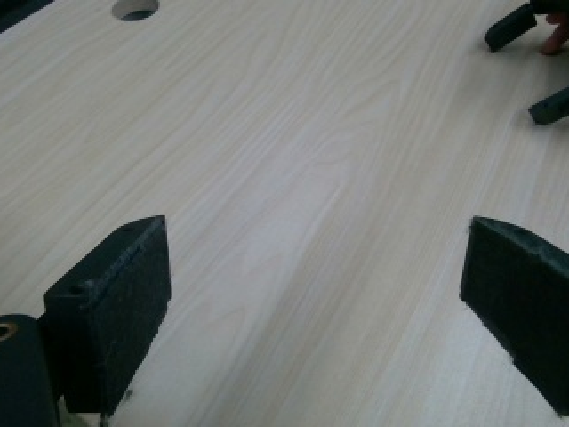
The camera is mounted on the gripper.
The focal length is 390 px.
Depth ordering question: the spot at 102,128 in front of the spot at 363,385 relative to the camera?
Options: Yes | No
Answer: No
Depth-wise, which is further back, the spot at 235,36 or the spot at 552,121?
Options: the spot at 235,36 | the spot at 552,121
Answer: the spot at 235,36
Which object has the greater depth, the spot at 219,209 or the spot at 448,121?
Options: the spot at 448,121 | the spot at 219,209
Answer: the spot at 448,121
